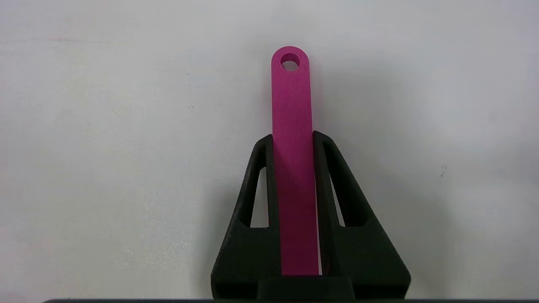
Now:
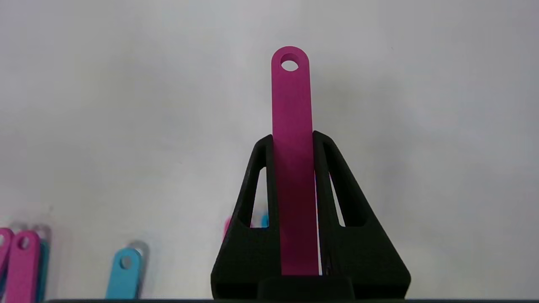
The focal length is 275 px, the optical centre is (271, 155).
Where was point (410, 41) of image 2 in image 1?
out of view
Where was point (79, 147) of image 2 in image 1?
[138, 201]
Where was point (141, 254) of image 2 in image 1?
out of view
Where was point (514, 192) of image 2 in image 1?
out of view
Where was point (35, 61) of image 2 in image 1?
[95, 36]
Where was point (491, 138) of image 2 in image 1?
out of view
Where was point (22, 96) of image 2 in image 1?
[63, 89]
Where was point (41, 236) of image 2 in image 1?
out of view
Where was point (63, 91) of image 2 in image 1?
[129, 97]
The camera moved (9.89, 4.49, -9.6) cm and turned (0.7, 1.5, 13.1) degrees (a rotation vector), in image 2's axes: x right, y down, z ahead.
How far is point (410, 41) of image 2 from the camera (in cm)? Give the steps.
Match in image 1: out of view, so can't triangulate
Depth by eye ≈ 21.6 cm
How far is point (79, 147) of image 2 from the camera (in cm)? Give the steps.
Match in image 1: (138, 201)
Lens distortion: small
Without the rotation = (138, 201) rotated by (-0.7, -1.5, -13.1) degrees = (143, 235)
Disparity in y = 235 - 147 = 88 px
Pixels from centre = 235 - 155 = 80 px
Depth = (focal length * move down - pixels from centre * move ahead) / disparity = (275 * 4.49 - 80 * (-9.6)) / 88 = (1234.75 - (-768)) / 88 = 2002.75 / 88 = 22.8 cm
